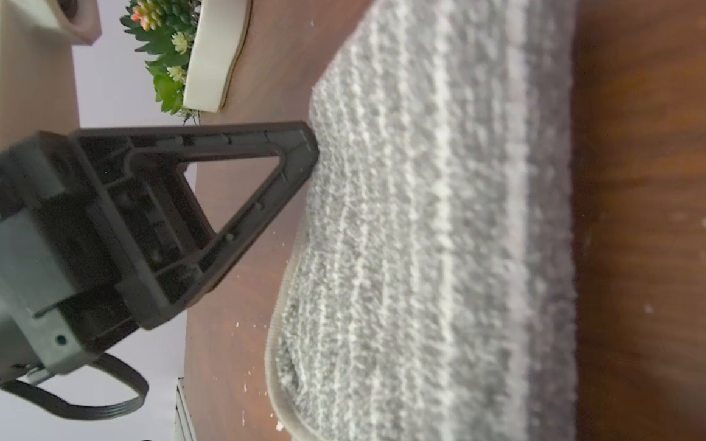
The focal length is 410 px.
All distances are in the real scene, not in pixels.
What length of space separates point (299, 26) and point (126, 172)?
0.137 meters

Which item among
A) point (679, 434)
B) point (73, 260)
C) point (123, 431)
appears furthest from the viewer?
point (123, 431)

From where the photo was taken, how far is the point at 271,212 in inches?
6.46

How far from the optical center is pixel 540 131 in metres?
0.075

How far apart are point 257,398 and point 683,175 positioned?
26.2cm

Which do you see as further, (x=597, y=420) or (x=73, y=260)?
(x=73, y=260)

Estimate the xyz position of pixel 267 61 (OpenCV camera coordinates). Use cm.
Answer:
(-5.9, -10.2, 30.3)

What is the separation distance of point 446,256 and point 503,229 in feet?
0.041

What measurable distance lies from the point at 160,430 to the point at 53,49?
26.48 inches

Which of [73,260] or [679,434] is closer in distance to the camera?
[679,434]

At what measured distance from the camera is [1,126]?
0.150m

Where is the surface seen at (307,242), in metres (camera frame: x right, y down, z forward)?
(-0.018, 0.009, 0.163)

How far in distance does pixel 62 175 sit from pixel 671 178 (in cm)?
16.7

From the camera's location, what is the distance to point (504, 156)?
3.04 inches

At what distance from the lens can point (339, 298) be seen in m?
0.133

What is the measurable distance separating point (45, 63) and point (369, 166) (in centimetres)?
14.3

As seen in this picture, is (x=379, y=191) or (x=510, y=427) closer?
(x=510, y=427)

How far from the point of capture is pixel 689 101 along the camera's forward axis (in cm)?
6.9

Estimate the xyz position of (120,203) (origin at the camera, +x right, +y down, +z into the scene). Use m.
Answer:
(-0.084, -0.005, 0.152)

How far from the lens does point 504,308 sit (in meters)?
0.075

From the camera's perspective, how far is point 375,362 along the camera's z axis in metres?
0.111

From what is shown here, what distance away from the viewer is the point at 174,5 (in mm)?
368

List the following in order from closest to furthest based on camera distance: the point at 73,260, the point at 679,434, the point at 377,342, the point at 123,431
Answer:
the point at 679,434 → the point at 377,342 → the point at 73,260 → the point at 123,431
